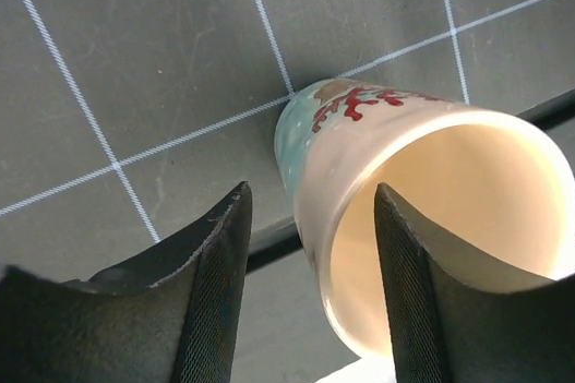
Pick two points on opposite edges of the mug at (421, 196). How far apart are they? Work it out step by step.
Real size ≈ 8.8 cm
Endpoints: (300, 237), (560, 150)
Size in pixels = sqrt((560 - 300)^2 + (237 - 150)^2) = 274 px
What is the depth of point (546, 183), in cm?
14.4
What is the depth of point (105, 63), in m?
0.217
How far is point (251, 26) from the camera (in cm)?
23.1
